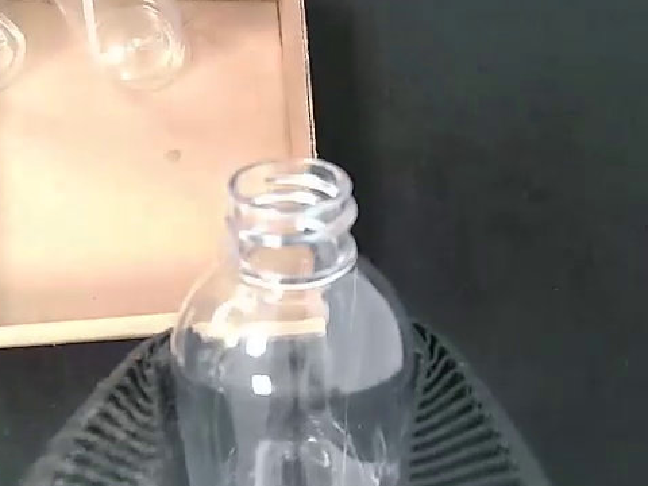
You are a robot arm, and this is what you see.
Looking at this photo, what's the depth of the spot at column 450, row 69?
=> 0.282 m.
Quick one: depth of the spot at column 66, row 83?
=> 0.258 m.
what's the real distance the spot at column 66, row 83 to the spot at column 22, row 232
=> 0.065 m.
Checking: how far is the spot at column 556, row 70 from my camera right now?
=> 0.287 m.
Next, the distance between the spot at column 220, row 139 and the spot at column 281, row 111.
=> 0.029 m.
